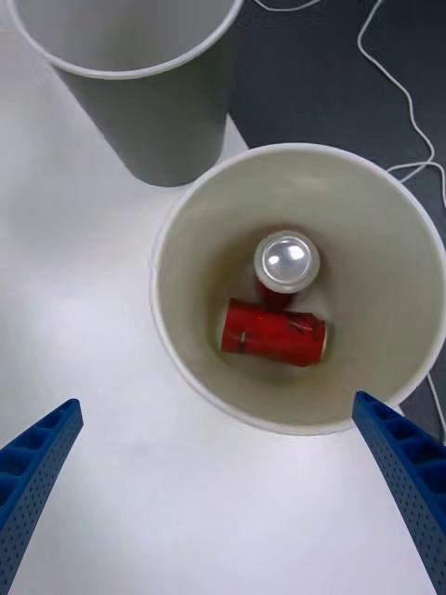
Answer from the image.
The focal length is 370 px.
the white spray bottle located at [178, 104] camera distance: Not in frame.
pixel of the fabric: No fabric in view.
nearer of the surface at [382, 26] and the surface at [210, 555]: The surface at [210, 555].
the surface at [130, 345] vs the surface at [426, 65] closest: The surface at [130, 345].
